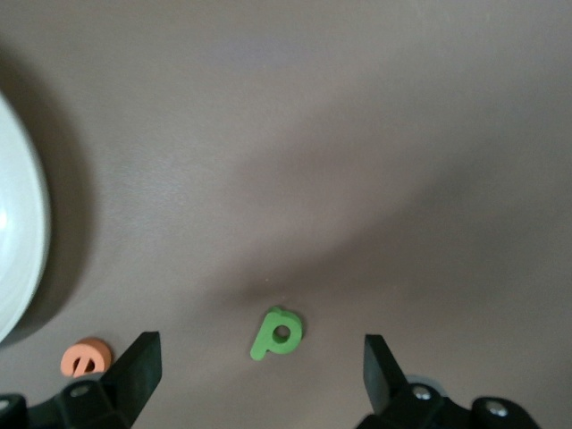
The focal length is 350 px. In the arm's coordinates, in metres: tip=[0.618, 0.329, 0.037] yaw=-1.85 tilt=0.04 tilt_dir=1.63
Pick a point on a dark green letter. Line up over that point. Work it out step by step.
Dark green letter: at (276, 331)
Spot straight below the gripper: (271, 311)
Offset right in the picture ≈ 0.002 m
Offset up in the picture ≈ -0.015 m
Picture right, in the arm's axes = (cos(yaw), sin(yaw)) = (cos(-1.85), sin(-1.85)) = (-0.276, -0.961)
Picture up, in the arm's axes = (-sin(yaw), cos(yaw)) = (0.961, -0.276)
Move = offset right * picture right + offset up * picture up = 0.002 * (-0.276, -0.961) + (-0.015) * (0.961, -0.276) = (-0.015, 0.002) m
New position = tip + move = (0.618, 0.329) + (-0.015, 0.002) = (0.603, 0.331) m
Distance to move = sqrt((-0.015)^2 + 0.002^2) = 0.015 m
Lined up already (within 0.02 m)? 0.015 < 0.02, so yes
